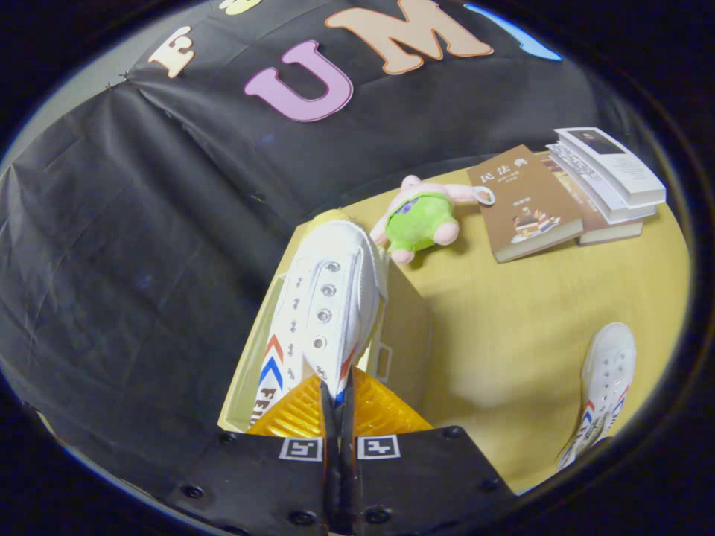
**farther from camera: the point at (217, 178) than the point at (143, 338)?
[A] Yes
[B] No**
[A] Yes

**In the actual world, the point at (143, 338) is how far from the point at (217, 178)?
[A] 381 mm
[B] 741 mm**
[B] 741 mm

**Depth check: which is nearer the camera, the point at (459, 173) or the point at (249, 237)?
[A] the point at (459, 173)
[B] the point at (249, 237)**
[A] the point at (459, 173)

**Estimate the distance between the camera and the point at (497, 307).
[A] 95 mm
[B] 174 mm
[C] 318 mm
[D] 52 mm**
[C] 318 mm

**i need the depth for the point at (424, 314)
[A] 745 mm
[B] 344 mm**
[B] 344 mm

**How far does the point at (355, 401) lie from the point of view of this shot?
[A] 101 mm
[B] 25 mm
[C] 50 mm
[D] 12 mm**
[A] 101 mm

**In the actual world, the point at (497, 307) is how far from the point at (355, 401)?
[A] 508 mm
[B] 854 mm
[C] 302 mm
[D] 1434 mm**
[C] 302 mm

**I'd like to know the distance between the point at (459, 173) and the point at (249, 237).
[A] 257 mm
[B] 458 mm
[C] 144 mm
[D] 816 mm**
[D] 816 mm

